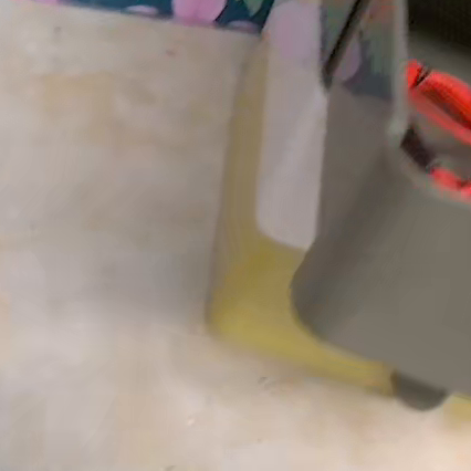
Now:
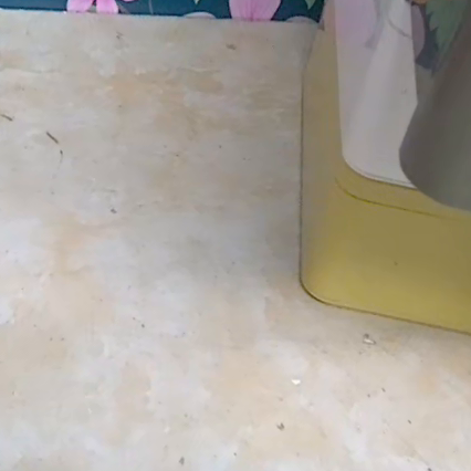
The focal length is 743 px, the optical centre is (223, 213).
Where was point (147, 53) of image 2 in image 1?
[83, 52]
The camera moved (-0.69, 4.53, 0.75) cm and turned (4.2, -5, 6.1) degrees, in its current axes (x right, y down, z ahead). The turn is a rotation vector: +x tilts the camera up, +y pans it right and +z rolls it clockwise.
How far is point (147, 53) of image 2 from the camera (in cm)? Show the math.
Match in image 1: (83, 52)
Lens distortion: small, but non-square pixels can throw off triangulation
Estimated depth ≈ 50.3 cm
